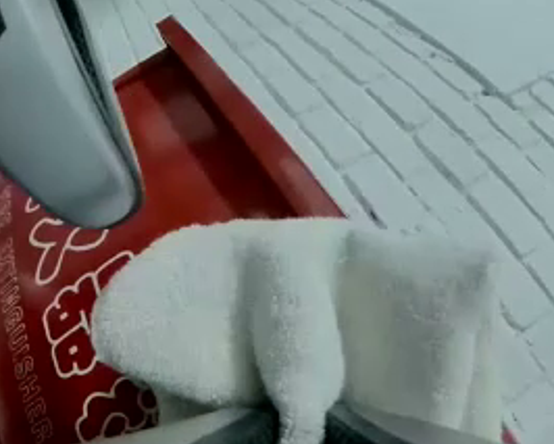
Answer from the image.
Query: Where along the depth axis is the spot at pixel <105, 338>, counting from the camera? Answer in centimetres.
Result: 10.8cm.
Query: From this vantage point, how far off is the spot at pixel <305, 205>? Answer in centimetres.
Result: 14.5cm.
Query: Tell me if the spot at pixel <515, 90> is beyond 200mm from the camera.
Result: Yep.
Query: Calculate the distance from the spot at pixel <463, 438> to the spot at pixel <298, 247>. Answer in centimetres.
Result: 8.2cm.
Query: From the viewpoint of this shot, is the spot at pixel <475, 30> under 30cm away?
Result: Nope.
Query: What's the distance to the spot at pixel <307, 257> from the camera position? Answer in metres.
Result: 0.113m.
